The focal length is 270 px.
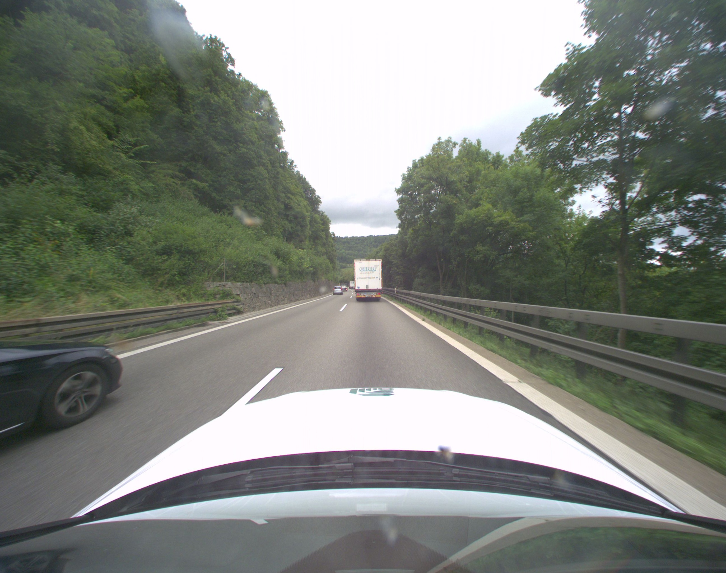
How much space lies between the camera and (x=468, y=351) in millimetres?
6247

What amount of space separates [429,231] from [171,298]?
24.9 m

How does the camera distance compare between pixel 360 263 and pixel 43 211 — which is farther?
pixel 360 263

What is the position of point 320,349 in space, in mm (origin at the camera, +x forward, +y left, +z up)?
(6493, 1136, -1519)

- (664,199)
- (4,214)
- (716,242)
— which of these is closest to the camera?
(4,214)

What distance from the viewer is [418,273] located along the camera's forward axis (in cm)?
4016

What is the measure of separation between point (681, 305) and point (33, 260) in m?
19.4

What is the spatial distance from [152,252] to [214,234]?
14.7ft

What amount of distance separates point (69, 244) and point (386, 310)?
14.3m

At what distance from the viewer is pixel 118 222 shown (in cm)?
1247

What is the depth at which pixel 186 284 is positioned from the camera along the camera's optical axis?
43.6 ft

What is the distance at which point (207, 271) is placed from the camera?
46.0 feet

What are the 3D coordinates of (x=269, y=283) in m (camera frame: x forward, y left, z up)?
(20.45, 7.41, 0.13)

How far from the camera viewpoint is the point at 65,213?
35.8ft

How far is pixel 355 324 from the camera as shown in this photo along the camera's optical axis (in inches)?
432

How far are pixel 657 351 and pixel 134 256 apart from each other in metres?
19.9

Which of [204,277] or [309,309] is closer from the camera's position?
[204,277]

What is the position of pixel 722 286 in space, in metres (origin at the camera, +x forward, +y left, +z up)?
(7.62, -9.94, -0.05)

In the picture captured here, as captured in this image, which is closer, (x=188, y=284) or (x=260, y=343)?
(x=260, y=343)

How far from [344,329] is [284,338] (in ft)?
7.58

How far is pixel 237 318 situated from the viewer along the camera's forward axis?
13140mm

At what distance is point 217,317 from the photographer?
39.4 feet

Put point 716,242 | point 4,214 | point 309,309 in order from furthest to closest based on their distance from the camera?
1. point 309,309
2. point 716,242
3. point 4,214
